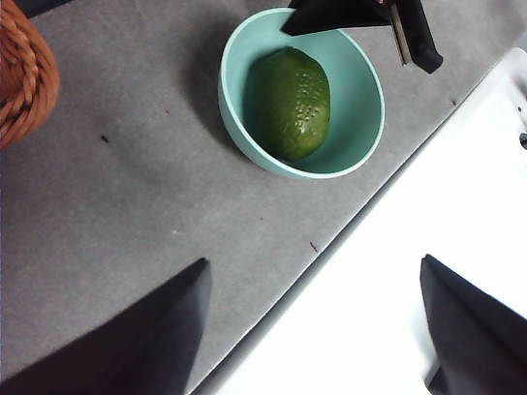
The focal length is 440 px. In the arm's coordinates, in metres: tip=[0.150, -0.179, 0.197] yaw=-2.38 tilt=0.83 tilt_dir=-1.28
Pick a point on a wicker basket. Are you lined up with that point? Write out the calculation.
Wicker basket: pixel (21, 75)
Where the gripper would land, going straight down: (192, 301)
Offset right in the image ≈ -0.101 m
Offset up in the image ≈ 0.097 m
Image right, in the arm's axes = (cos(yaw), sin(yaw)) = (cos(-2.38), sin(-2.38)) = (-0.724, -0.690)
Image up, in the arm's axes = (-sin(yaw), cos(yaw)) = (0.690, -0.724)
Move = offset right × image right + offset up × image up = -0.101 × (-0.724, -0.690) + 0.097 × (0.690, -0.724) = (0.140, -0.001) m
New position = tip + move = (0.150, -0.179) + (0.140, -0.001) = (0.290, -0.180) m
Distance to move = √(0.140² + (-0.001)²) = 0.140 m
Lined up (within 0.02 m)? 0.140 ≥ 0.02, so no
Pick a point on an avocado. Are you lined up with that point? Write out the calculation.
Avocado: pixel (292, 104)
Where the gripper would land, going straight down: (192, 301)
Offset right in the image ≈ 0.039 m
Offset up in the image ≈ 0.116 m
Image right, in the arm's axes = (cos(yaw), sin(yaw)) = (cos(-2.38), sin(-2.38)) = (-0.724, -0.690)
Image up, in the arm's axes = (-sin(yaw), cos(yaw)) = (0.690, -0.724)
Move = offset right × image right + offset up × image up = 0.039 × (-0.724, -0.690) + 0.116 × (0.690, -0.724) = (0.052, -0.111) m
New position = tip + move = (0.150, -0.179) + (0.052, -0.111) = (0.202, -0.290) m
Distance to move = √(0.052² + (-0.111)²) = 0.123 m
Lined up (within 0.02 m)? 0.123 ≥ 0.02, so no
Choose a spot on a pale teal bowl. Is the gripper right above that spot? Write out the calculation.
Pale teal bowl: pixel (230, 119)
Where the gripper would land, going straight down: (192, 301)
Offset right in the image ≈ 0.002 m
Offset up in the image ≈ 0.102 m
Image right, in the arm's axes = (cos(yaw), sin(yaw)) = (cos(-2.38), sin(-2.38)) = (-0.724, -0.690)
Image up, in the arm's axes = (-sin(yaw), cos(yaw)) = (0.690, -0.724)
Move = offset right × image right + offset up × image up = 0.002 × (-0.724, -0.690) + 0.102 × (0.690, -0.724) = (0.069, -0.075) m
New position = tip + move = (0.150, -0.179) + (0.069, -0.075) = (0.219, -0.254) m
Distance to move = √(0.069² + (-0.075)²) = 0.102 m
Lined up (within 0.02 m)? 0.102 ≥ 0.02, so no
